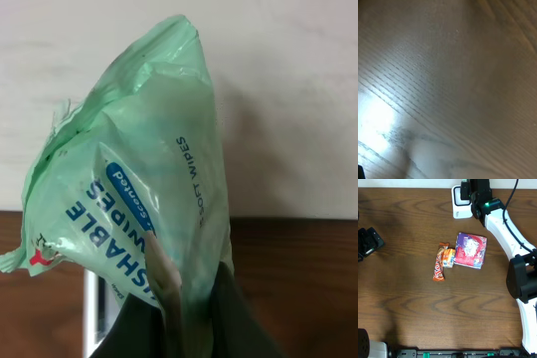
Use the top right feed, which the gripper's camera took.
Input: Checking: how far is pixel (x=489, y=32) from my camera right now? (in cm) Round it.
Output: roughly 30 centimetres
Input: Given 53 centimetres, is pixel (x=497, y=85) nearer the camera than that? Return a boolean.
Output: true
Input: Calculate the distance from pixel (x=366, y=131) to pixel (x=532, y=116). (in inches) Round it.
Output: roughly 10 inches
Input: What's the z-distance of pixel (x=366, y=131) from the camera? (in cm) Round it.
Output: roughly 33 centimetres
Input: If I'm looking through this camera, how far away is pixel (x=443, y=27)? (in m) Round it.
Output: roughly 0.30 metres
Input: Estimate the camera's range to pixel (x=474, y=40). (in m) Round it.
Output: roughly 0.30 metres
